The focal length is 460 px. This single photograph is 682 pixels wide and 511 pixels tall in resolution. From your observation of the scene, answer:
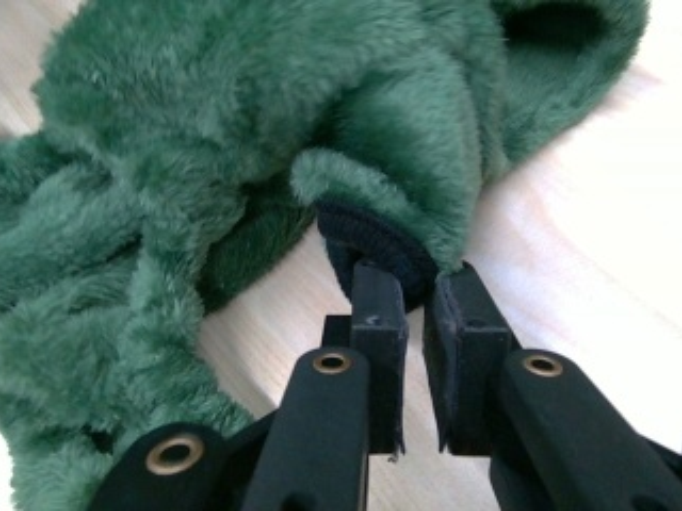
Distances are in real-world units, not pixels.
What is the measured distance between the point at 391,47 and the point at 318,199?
3.2 cm

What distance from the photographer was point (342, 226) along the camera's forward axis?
0.095m

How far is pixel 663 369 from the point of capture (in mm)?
123

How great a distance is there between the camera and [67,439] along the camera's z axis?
0.098 m

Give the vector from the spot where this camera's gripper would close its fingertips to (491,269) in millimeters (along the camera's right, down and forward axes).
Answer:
(33, -2, 33)

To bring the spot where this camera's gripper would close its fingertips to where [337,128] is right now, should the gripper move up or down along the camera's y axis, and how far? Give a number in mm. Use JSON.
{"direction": "up", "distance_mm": 32}

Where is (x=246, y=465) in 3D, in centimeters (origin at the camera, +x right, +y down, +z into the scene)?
(-1.2, 2.8, 6.1)

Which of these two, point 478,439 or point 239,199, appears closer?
point 478,439

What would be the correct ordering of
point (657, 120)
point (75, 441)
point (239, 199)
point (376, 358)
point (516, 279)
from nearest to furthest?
1. point (376, 358)
2. point (75, 441)
3. point (239, 199)
4. point (516, 279)
5. point (657, 120)

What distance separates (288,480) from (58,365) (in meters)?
0.075

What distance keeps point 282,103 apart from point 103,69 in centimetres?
3.6

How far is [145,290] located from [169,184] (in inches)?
1.01

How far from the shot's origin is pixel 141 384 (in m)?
0.099

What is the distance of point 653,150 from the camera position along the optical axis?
0.160 meters

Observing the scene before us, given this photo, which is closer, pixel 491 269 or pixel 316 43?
pixel 316 43

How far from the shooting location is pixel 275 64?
0.292 ft

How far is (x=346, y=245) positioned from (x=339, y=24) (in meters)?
0.043

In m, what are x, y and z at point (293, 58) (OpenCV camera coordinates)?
(-0.009, -0.037, 0.088)

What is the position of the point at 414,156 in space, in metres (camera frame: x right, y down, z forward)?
(0.014, -0.019, 0.089)

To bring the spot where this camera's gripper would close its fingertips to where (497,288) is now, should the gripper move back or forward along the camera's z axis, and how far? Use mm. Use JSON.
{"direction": "forward", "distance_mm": 29}

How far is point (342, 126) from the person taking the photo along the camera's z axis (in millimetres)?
94

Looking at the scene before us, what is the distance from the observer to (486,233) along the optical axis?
0.496ft

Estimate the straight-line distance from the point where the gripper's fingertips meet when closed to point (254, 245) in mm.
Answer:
54

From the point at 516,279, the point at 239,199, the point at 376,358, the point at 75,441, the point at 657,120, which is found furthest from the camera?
the point at 657,120

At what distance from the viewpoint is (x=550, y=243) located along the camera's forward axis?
147 mm

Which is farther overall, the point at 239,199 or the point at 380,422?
the point at 239,199

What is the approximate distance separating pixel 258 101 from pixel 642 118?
0.152m
